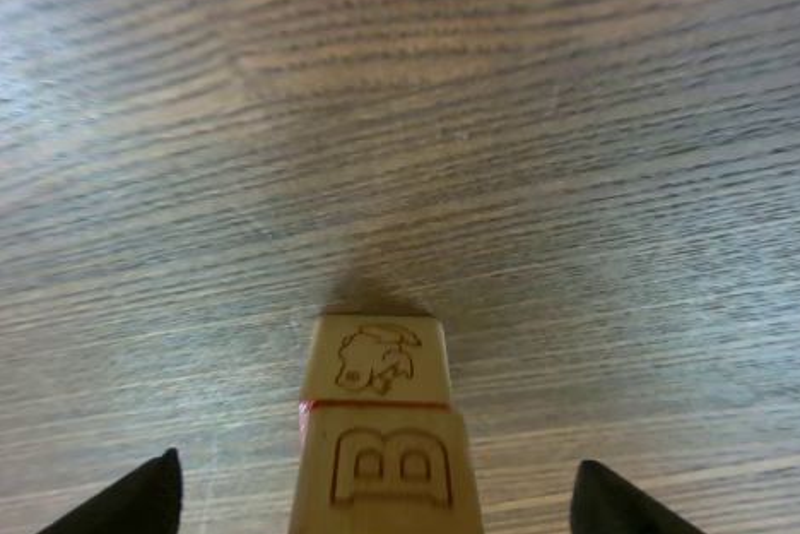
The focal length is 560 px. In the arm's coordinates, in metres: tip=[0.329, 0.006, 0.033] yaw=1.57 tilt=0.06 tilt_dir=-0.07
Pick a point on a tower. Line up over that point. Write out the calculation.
Tower: pixel (382, 464)
Spot straight below the gripper: (374, 487)
Error right in the image ~ 0.001 m
Error up in the image ~ 0.004 m
Image right, in the arm's axes = (cos(yaw), sin(yaw)) = (cos(1.57), sin(1.57)) = (0.001, 1.000)
Image up, in the arm's axes = (-sin(yaw), cos(yaw)) = (-1.000, 0.001)
Move = error right * image right + error up * image up = 0.001 * (0.001, 1.000) + 0.004 * (-1.000, 0.001) = (-0.004, 0.001) m
Target = tip + move = (0.329, 0.006) + (-0.004, 0.001) = (0.325, 0.007) m
Length of the move = sqrt((-0.004)**2 + 0.001**2) = 0.004 m
Lined up already (within 0.02 m)? 0.004 < 0.02, so yes
